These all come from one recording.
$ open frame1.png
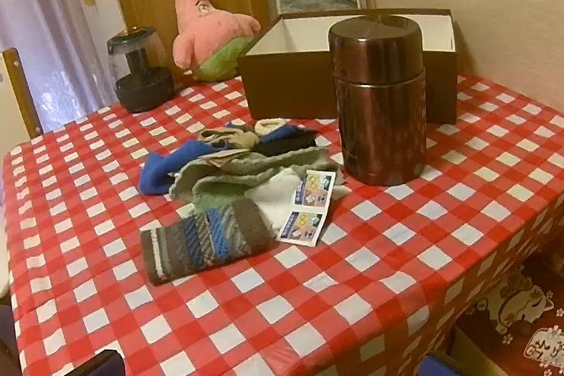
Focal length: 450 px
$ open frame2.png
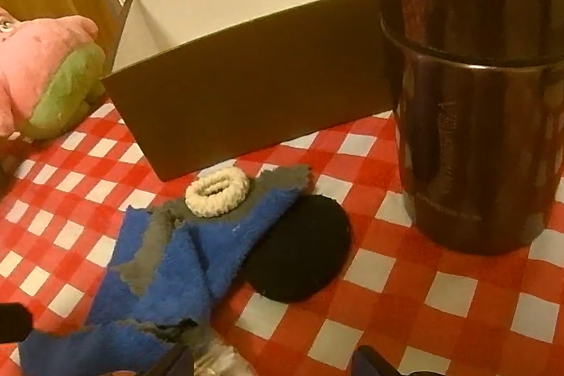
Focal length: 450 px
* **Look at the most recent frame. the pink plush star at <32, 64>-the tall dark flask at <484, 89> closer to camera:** the tall dark flask
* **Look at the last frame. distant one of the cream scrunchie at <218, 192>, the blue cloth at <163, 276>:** the cream scrunchie
